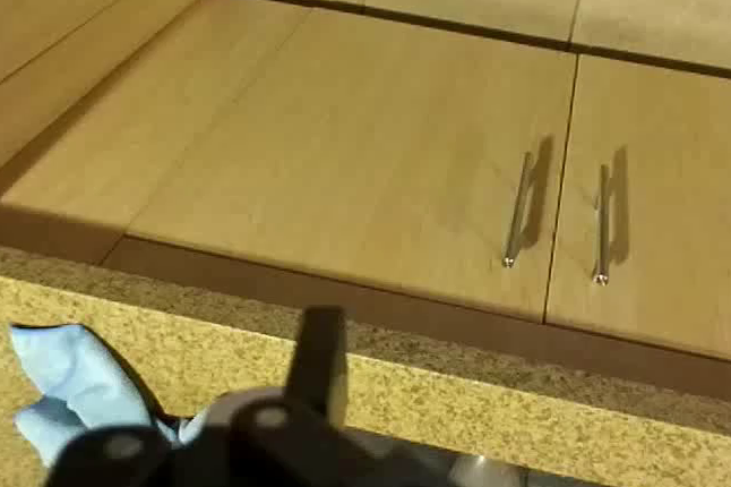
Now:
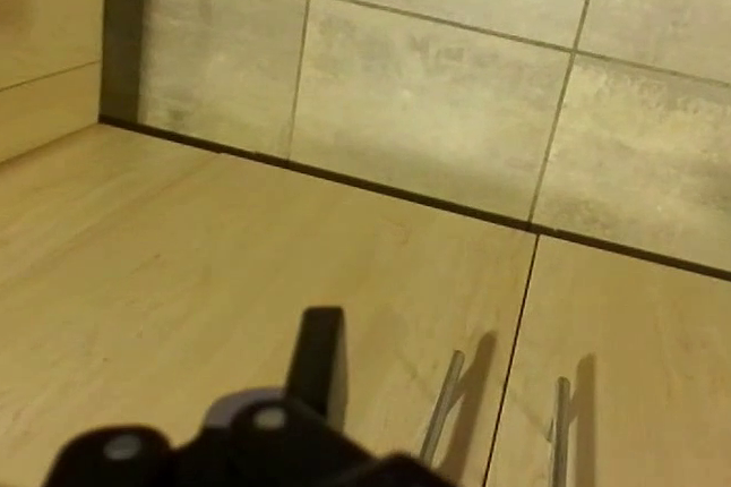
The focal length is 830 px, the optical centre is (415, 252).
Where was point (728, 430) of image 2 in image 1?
[723, 193]
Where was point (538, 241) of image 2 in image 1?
[578, 61]
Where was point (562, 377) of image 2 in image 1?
[603, 164]
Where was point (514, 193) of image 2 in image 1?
[555, 18]
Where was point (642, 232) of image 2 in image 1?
[663, 43]
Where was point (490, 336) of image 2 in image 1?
[548, 139]
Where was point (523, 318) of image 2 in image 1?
[571, 124]
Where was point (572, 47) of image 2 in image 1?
out of view
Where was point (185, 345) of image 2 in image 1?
[337, 164]
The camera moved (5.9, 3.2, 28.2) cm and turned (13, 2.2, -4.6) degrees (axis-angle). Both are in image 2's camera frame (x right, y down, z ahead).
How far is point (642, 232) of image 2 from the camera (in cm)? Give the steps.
In image 1: (663, 43)
Lens distortion: small
Without the rotation = (663, 43) rotated by (-13, -2.2, 4.6) degrees = (630, 255)
Disparity in y = 255 - 232 = 23 px
Pixels from centre = 255 - 252 = 3 px
Depth = (focal length * move down - pixels from centre * move ahead) / disparity = (830 * 3.2 - 3 * 28.2) / 23 = (2656 - 84.6) / 23 = 2571.4 / 23 = 111.8 cm
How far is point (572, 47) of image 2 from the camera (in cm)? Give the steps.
In image 1: out of view, so can't triangulate
Depth by eye ≈ 103.5 cm
